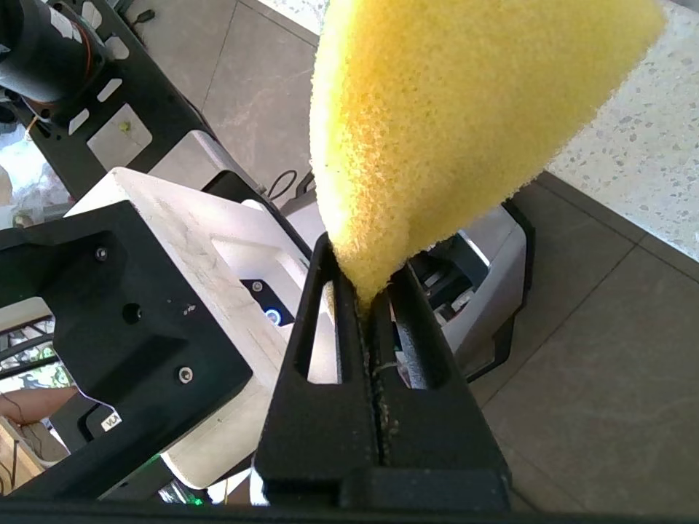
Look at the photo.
What distance separates the spot at [646, 456] from the camera (cm)? Just the number.
114.7

For the spot at [638, 281] and the spot at [418, 25], how much farther from the camera is the first (cm)? Just the number.
103.8

Does the spot at [89, 378] lie farther from the camera than the spot at [152, 24]? Return a boolean.
False

